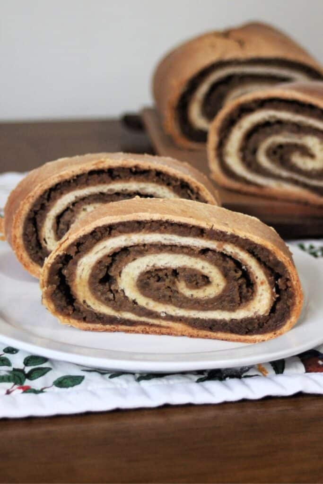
[request] How far is the slice of potica at (172, 272) from me, looking through this camera (mm)?
[reply] About 519 millimetres
[request] How far is the spot at pixel (120, 178) from me, looking through this camera (mm)?
[reply] About 553 millimetres
[request] How far is the spot at pixel (102, 321) from me, looking through this camera (mm)?
[reply] About 517 millimetres
[request] How far is the spot at pixel (132, 234) from me, looking through this camera (mm)?
[reply] About 506 millimetres
